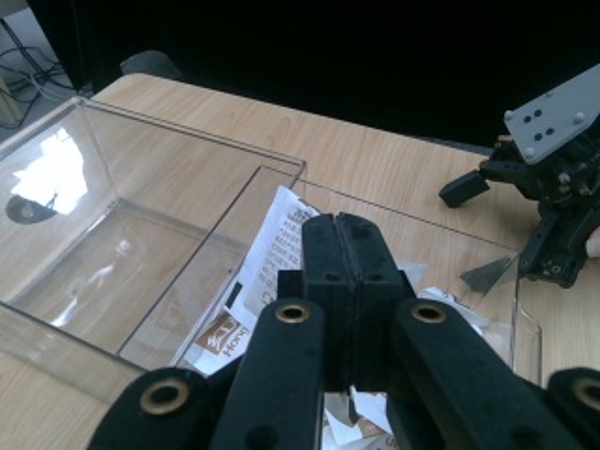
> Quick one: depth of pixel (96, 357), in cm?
Roughly 17.3 cm.
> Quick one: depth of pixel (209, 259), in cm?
Roughly 21.8 cm.
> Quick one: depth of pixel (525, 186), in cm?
Roughly 34.0 cm.
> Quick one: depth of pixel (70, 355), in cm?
Roughly 19.7 cm.
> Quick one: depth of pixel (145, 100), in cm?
Roughly 50.1 cm.
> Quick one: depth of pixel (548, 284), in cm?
Roughly 33.6 cm.
